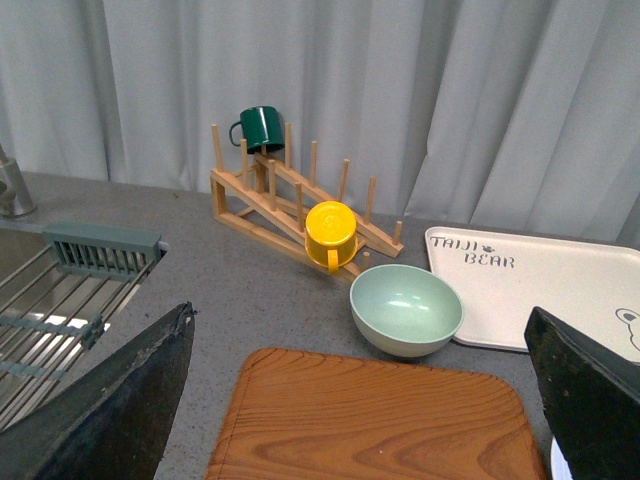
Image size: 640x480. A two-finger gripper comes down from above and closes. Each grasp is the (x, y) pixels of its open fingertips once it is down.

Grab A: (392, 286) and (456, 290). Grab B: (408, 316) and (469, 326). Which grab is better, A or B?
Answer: B

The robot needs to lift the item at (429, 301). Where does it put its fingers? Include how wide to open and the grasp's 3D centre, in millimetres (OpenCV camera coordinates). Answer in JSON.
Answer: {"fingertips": [[400, 318], [471, 320]], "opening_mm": 89, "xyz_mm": [144, 90, 492]}

